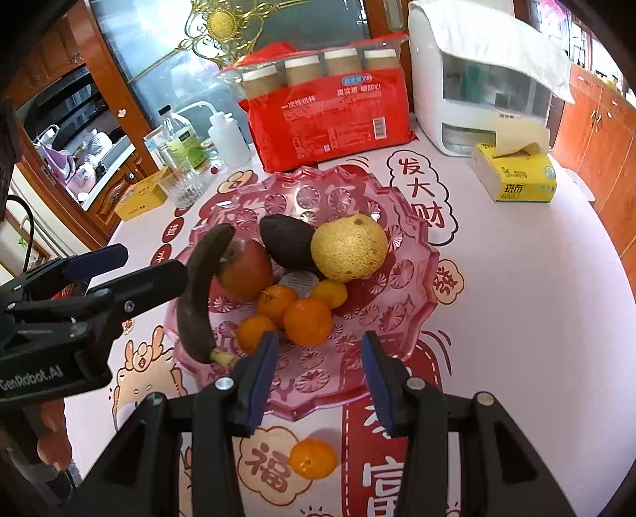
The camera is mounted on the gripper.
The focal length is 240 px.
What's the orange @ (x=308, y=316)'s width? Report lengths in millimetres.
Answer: 43 mm
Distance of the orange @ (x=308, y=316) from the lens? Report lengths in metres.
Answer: 0.208 m
